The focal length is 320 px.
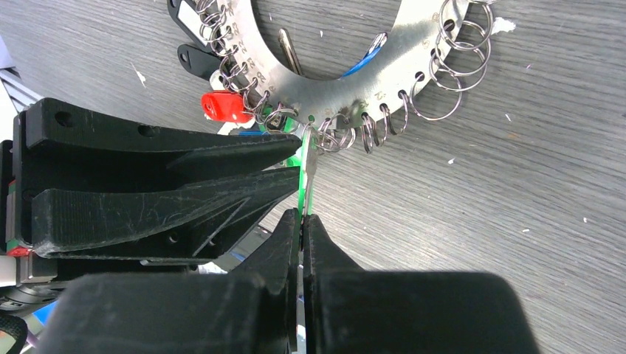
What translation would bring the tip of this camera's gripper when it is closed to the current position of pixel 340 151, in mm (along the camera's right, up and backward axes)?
(23, 36, -49)

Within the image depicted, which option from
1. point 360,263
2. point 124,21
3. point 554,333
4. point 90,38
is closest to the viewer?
point 554,333

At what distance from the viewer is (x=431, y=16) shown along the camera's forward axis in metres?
0.13

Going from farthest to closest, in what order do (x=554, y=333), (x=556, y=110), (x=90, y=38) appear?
(x=90, y=38), (x=554, y=333), (x=556, y=110)

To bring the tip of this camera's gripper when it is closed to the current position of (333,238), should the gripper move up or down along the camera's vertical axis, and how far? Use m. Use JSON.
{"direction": "down", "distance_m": 0.025}

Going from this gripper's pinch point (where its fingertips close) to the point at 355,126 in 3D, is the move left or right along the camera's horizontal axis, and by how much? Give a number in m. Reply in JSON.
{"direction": "right", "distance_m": 0.028}

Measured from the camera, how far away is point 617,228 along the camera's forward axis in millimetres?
134

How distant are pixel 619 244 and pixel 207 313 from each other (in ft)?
0.59

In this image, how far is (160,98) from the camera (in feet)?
0.93

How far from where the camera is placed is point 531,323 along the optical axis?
18.0cm

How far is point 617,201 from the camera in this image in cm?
13.0

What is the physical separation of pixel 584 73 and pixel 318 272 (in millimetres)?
123

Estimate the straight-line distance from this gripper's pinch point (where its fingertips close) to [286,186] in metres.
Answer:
0.03

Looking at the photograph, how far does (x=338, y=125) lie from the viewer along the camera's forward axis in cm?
17.9

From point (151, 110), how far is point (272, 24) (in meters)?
0.18

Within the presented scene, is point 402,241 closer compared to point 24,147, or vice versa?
point 24,147

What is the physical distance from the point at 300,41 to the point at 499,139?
0.11m

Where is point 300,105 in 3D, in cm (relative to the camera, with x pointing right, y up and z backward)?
(-0.5, 4.5, -19.1)

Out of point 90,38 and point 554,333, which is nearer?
point 554,333

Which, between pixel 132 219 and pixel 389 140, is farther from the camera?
pixel 389 140

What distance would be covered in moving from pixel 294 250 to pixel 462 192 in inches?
4.35

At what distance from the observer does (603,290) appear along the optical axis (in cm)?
15.0

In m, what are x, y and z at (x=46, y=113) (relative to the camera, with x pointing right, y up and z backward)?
(-0.107, 0.028, -0.129)

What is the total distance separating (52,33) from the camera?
341 millimetres

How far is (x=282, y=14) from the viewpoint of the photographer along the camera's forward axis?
0.17 metres

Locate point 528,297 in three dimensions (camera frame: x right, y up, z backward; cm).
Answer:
(12.0, -6.4, -17.3)

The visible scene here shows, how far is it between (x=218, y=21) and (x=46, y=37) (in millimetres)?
291
